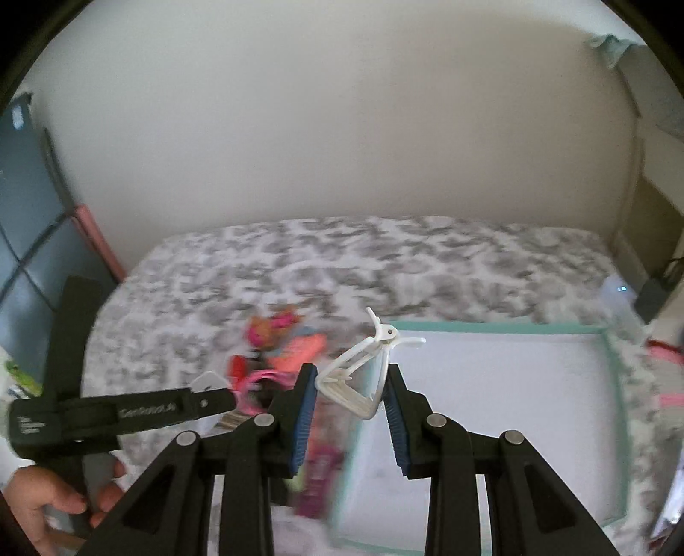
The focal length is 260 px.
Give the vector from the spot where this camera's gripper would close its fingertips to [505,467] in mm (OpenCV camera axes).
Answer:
(43, 10, -77)

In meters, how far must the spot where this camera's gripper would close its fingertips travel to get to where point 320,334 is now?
0.184

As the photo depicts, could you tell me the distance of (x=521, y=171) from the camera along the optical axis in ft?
1.210

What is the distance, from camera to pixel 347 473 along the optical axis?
188 mm

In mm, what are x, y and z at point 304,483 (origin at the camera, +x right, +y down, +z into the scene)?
(-42, 178, 211)

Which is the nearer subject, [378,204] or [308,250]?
[308,250]

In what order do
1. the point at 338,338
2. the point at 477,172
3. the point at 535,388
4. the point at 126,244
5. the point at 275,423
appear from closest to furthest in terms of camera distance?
the point at 275,423 < the point at 535,388 < the point at 338,338 < the point at 477,172 < the point at 126,244

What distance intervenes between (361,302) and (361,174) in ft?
0.937

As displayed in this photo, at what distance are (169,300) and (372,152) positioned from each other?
52.1 centimetres

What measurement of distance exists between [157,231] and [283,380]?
3.018 feet

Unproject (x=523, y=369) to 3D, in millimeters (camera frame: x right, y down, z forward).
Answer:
(194, 74, 234)

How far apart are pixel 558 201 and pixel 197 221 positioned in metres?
0.954

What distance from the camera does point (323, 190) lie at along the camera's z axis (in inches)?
20.99

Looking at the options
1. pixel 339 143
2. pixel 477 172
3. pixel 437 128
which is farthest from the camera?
pixel 339 143

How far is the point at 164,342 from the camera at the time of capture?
38.8 centimetres

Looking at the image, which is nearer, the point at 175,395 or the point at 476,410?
the point at 175,395

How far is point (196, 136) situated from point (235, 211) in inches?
9.70

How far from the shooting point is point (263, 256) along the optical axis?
496mm

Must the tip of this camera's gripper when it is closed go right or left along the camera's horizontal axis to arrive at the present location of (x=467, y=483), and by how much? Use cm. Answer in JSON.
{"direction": "right", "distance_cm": 2.8}

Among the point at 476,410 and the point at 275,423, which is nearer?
the point at 275,423

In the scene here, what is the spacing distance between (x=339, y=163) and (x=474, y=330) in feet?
1.346

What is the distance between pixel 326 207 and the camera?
0.557m

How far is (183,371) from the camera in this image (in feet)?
1.106

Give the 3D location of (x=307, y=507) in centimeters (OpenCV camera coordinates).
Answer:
(-3.7, 19.0, 18.6)

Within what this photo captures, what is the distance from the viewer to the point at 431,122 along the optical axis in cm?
37.1

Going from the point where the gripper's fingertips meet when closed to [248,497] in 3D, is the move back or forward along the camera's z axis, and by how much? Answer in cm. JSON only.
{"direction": "back", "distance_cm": 8.4}

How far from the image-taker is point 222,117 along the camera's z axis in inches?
17.65
